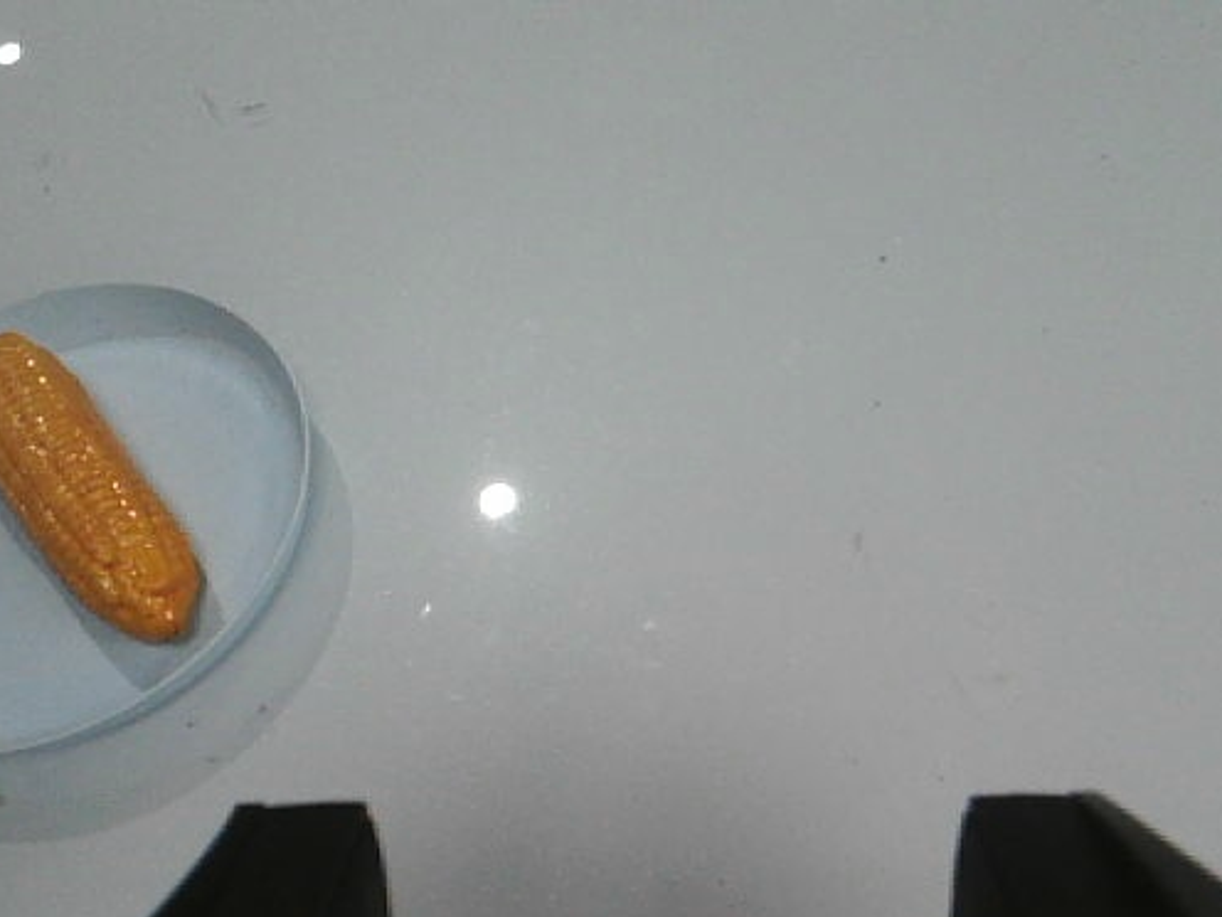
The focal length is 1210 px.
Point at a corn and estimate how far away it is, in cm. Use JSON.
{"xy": [20, 417], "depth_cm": 40.2}
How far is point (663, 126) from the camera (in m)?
0.489
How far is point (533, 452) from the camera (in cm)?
42.4
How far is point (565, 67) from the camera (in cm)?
51.1
